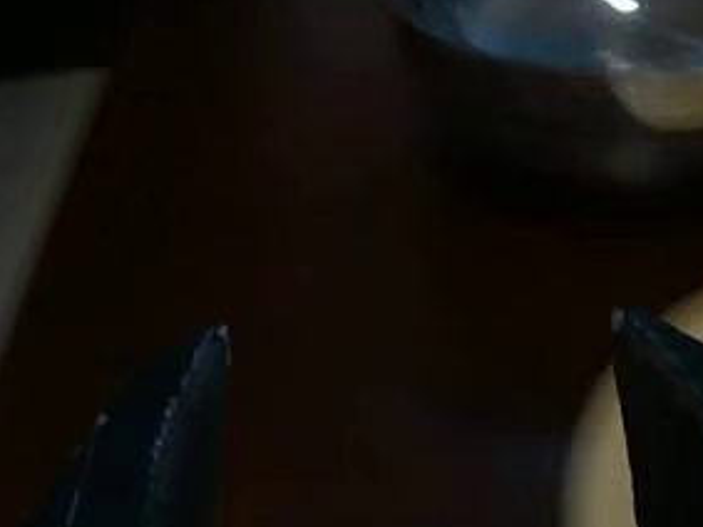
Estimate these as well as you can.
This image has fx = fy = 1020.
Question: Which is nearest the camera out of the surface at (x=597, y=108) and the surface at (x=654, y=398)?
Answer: surface at (x=654, y=398)

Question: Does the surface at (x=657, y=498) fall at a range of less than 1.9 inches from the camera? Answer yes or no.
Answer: no

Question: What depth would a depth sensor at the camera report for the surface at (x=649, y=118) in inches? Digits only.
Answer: 12.2

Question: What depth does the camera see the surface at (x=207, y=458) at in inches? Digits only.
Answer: 3.9

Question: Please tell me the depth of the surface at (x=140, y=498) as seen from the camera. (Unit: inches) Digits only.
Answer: 3.1

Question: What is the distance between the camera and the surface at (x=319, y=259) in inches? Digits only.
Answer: 13.7

